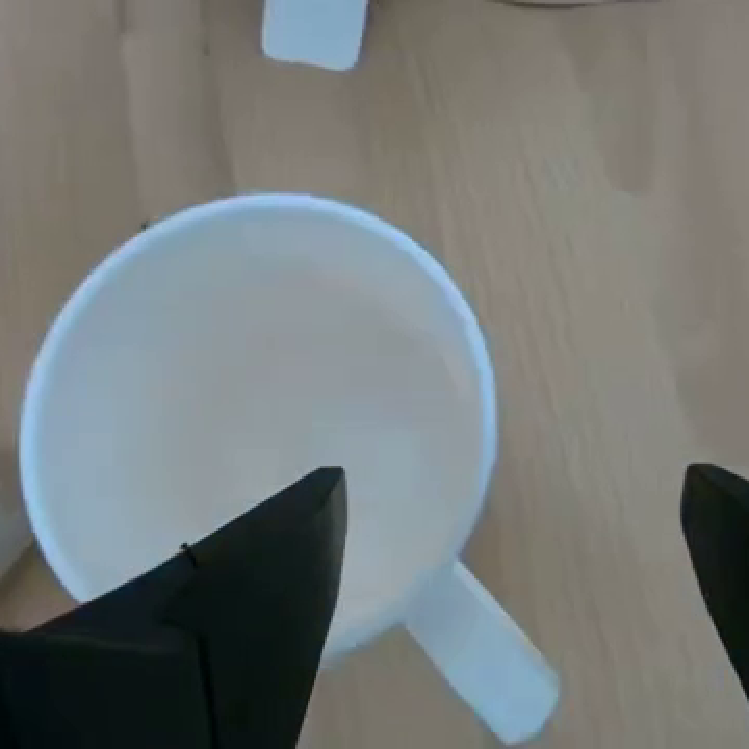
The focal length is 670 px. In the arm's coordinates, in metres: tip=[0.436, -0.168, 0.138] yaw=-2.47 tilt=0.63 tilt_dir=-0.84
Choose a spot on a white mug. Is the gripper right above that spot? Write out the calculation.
White mug: pixel (263, 352)
Spot straight below the gripper: (497, 522)
Gap right in the picture ≈ -0.050 m
Gap up in the picture ≈ 0.031 m
Picture right, in the arm's axes = (cos(yaw), sin(yaw)) = (cos(-2.47), sin(-2.47)) = (-0.783, -0.622)
Picture up, in the arm's axes = (-sin(yaw), cos(yaw)) = (0.622, -0.783)
Move = gap right × picture right + gap up × picture up = -0.050 × (-0.783, -0.622) + 0.031 × (0.622, -0.783) = (0.058, 0.007) m
Goal = tip + move = (0.436, -0.168) + (0.058, 0.007) = (0.494, -0.161) m
Length of the move = √(0.058² + 0.007²) = 0.058 m
Lined up (within 0.02 m)? 0.058 ≥ 0.02, so no
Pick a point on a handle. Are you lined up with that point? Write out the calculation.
Handle: pixel (489, 662)
Spot straight below the gripper: (497, 522)
Gap right in the picture ≈ -0.005 m
Gap up in the picture ≈ -0.027 m
Picture right, in the arm's axes = (cos(yaw), sin(yaw)) = (cos(-2.47), sin(-2.47)) = (-0.783, -0.622)
Picture up, in the arm's axes = (-sin(yaw), cos(yaw)) = (0.622, -0.783)
Move = gap right × picture right + gap up × picture up = -0.005 × (-0.783, -0.622) + (-0.027) × (0.622, -0.783) = (-0.013, 0.024) m
Goal = tip + move = (0.436, -0.168) + (-0.013, 0.024) = (0.423, -0.144) m
Length of the move = √((-0.013)² + 0.024²) = 0.027 m
Lined up (within 0.02 m)? 0.027 ≥ 0.02, so no
